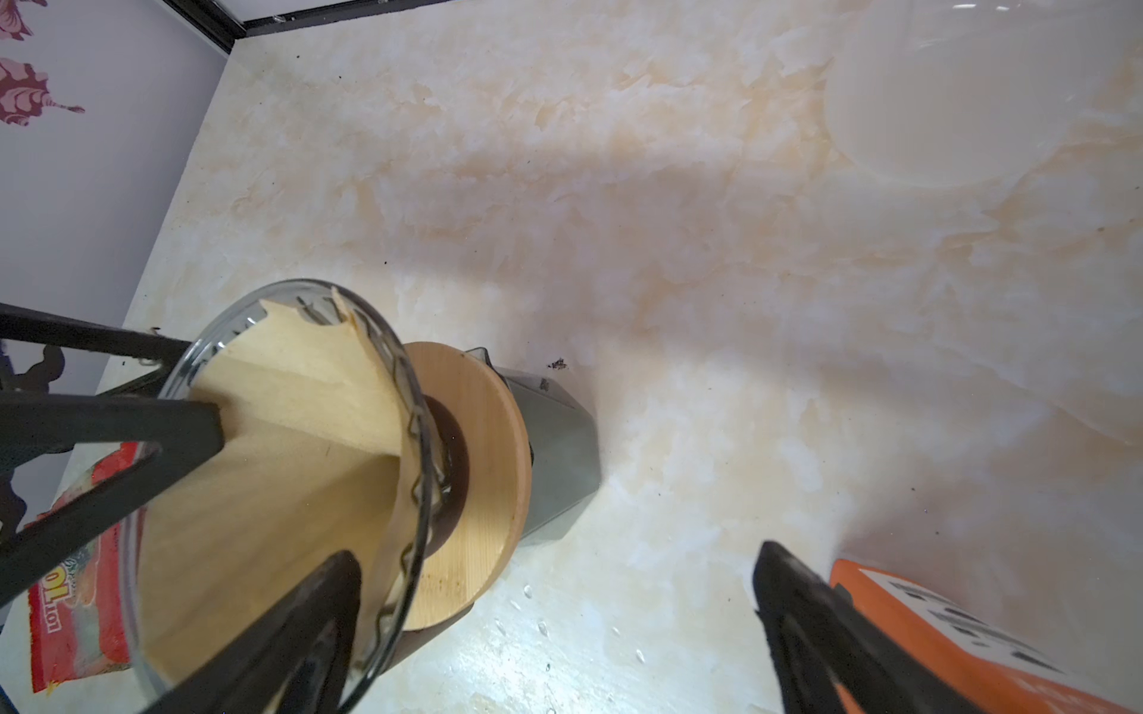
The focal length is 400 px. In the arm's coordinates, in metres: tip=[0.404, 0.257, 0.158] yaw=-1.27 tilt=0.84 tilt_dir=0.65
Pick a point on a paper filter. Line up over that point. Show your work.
Paper filter: pixel (259, 494)
Going straight down, the gripper lands at: (644, 512)
Offset right in the image ≈ -0.106 m
Offset up in the image ≈ 0.015 m
Image right, in the arm's axes = (cos(yaw), sin(yaw)) = (cos(-1.27), sin(-1.27)) = (0.296, -0.955)
Image up, in the arm's axes = (-sin(yaw), cos(yaw)) = (0.955, 0.296)
Move = offset right × image right + offset up × image up = -0.106 × (0.296, -0.955) + 0.015 × (0.955, 0.296) = (-0.017, 0.106) m
New position = tip + move = (0.404, 0.257) + (-0.017, 0.106) = (0.387, 0.363) m
Distance to move = √((-0.017)² + 0.106²) = 0.107 m
Lined up before the move (within 0.02 m)? 0.107 ≥ 0.02, so no
